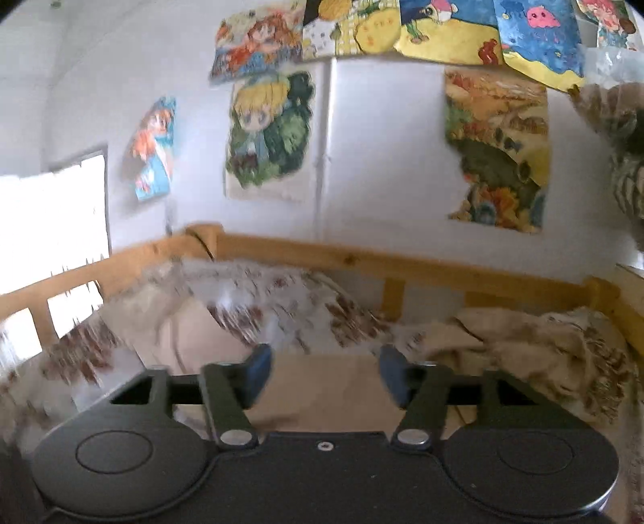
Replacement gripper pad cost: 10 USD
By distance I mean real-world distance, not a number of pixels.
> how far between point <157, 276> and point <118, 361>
10.3 inches
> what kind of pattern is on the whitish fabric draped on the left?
brown floral print
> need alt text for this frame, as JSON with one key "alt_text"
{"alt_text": "Black gripper in front of rumpled fabric and a wooden rail, with colorful cartoon pictures on a white wall"}
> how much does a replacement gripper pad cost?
10 USD
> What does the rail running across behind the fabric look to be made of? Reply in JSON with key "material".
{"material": "wood"}
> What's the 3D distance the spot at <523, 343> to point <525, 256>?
11.8 inches
